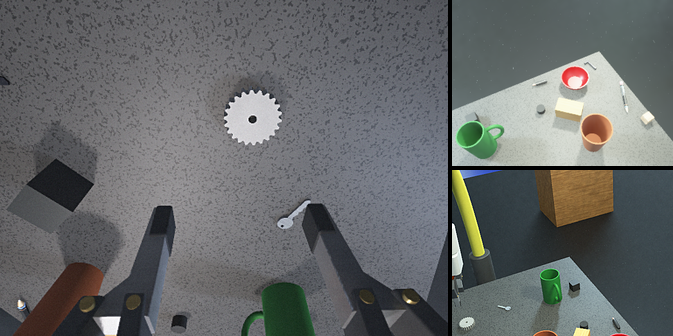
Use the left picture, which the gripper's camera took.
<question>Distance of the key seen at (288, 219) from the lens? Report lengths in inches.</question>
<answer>Approx. 11.4 in</answer>
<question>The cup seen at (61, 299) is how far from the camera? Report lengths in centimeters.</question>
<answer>Approx. 29.8 cm</answer>
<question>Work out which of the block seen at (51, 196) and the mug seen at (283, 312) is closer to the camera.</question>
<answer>The block</answer>
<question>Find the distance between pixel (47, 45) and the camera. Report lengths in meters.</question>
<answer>Approx. 0.196 m</answer>
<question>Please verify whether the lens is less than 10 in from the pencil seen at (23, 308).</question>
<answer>Nope</answer>
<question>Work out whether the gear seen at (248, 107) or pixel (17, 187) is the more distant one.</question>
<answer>Pixel (17, 187)</answer>
